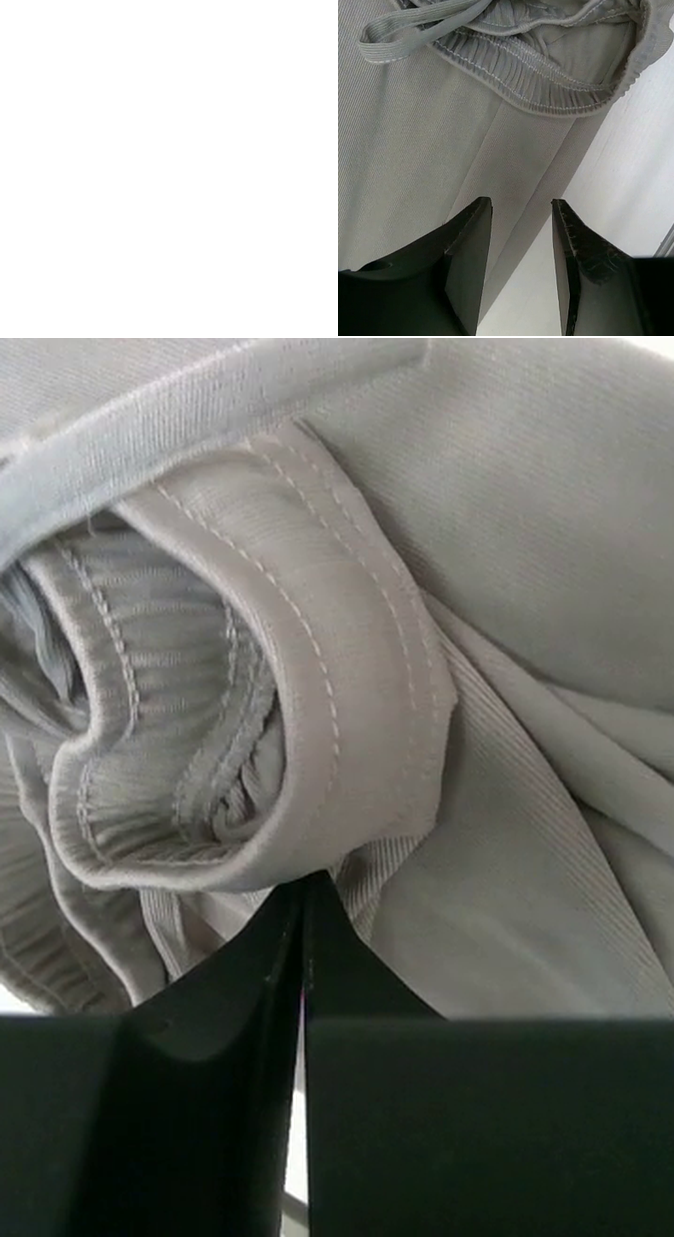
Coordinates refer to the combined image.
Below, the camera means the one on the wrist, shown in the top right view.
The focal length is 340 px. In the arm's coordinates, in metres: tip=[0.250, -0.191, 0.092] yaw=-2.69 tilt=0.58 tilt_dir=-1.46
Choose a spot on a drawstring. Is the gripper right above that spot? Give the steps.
Drawstring: at (442, 29)
Going straight down, the gripper lands at: (499, 156)
Error right in the picture ≈ -0.029 m
Error up in the picture ≈ 0.075 m
Picture right, in the arm's axes = (cos(yaw), sin(yaw)) = (cos(-2.69), sin(-2.69)) = (-0.900, -0.436)
Picture up, in the arm's axes = (-sin(yaw), cos(yaw)) = (0.436, -0.900)
Move = error right * picture right + error up * picture up = -0.029 * (-0.900, -0.436) + 0.075 * (0.436, -0.900) = (0.059, -0.055) m
New position = tip + move = (0.250, -0.191) + (0.059, -0.055) = (0.309, -0.246) m
Distance to move = sqrt(0.059^2 + (-0.055)^2) = 0.081 m
Lined up (within 0.02 m)? 0.081 >= 0.02, so no
